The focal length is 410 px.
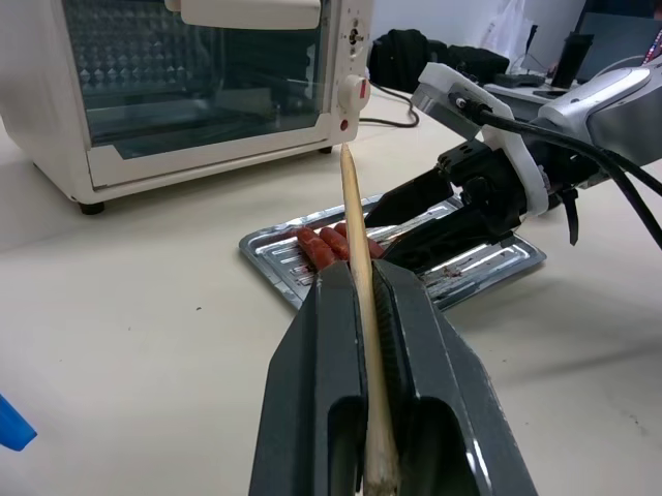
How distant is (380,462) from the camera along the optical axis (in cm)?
6.4

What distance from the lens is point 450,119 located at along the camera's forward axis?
0.247 meters

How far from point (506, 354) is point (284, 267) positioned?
0.497 feet

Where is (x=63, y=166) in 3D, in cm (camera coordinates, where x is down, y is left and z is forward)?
(-6.4, 19.8, 30.0)

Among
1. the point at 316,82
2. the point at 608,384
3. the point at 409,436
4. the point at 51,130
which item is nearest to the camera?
the point at 409,436

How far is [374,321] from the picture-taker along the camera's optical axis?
0.080 m

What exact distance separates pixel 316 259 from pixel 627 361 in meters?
0.206

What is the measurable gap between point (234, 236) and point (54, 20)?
179mm

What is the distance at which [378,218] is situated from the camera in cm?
31.4

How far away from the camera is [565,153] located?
0.255m

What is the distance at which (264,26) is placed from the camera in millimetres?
298

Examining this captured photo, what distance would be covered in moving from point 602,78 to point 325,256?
217 mm

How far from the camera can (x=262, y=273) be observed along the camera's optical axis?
27.7 centimetres

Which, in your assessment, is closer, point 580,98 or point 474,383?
point 474,383

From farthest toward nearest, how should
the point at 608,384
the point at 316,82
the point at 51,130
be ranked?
the point at 316,82 > the point at 51,130 > the point at 608,384

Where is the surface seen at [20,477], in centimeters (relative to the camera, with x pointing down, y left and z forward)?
(8.5, 11.5, 15.1)

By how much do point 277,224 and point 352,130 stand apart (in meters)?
0.206

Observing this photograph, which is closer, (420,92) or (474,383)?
(474,383)

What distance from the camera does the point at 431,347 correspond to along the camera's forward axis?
0.217ft

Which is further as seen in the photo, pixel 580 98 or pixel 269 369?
pixel 580 98

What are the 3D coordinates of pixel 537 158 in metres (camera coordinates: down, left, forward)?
(-0.060, -0.133, 0.257)

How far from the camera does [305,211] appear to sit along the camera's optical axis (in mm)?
370

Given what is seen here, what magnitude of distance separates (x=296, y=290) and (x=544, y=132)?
0.172 m
